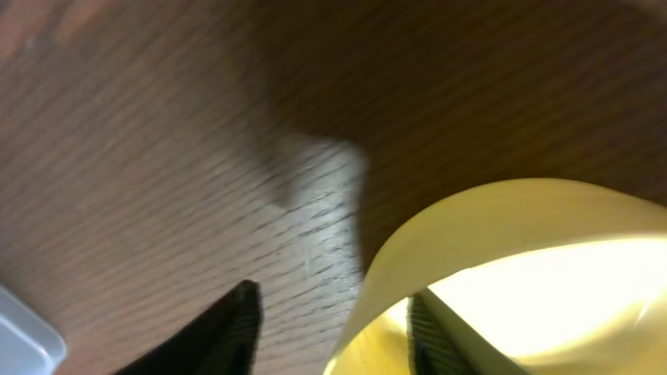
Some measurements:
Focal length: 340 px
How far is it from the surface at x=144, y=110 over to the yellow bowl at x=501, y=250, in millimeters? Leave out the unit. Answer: 108
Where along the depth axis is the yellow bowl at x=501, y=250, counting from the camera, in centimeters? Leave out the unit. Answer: 7.0
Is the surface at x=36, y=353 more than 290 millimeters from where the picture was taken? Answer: No
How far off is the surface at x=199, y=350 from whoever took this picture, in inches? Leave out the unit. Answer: 2.5
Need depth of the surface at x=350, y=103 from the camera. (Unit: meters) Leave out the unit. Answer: 0.098
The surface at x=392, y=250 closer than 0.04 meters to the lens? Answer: No
